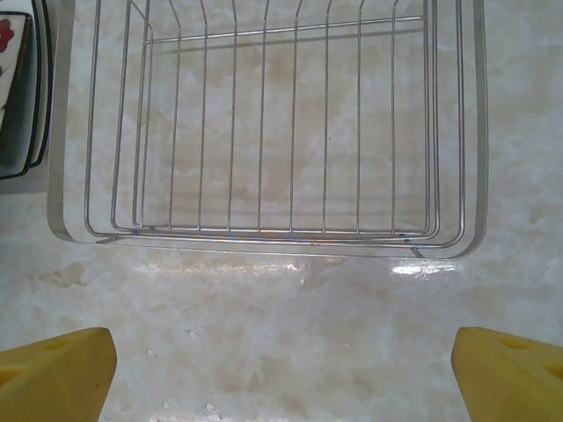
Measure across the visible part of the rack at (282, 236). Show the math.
Actual size ≈ 46.7 cm
Opposite edges: (53, 129), (486, 129)
Size in the image = 486 - 53 = 433 px
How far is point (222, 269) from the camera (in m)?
0.351
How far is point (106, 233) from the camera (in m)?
0.377
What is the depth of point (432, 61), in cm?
32.7
